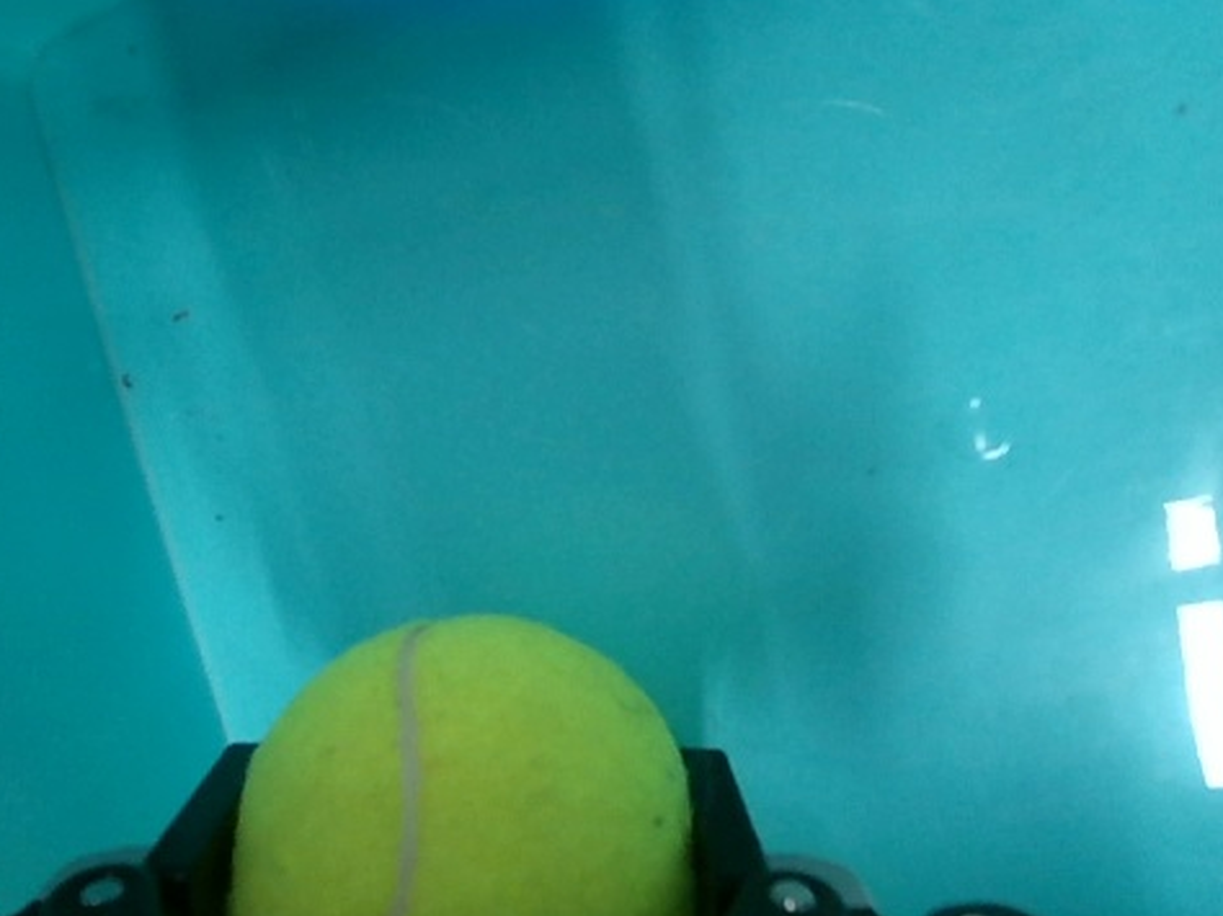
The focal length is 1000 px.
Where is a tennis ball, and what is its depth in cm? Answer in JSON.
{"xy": [465, 847], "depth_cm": 12.5}
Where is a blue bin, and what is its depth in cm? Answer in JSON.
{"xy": [767, 248], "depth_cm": 15.5}
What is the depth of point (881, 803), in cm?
16.4
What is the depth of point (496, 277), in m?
0.17
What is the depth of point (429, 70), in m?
0.17
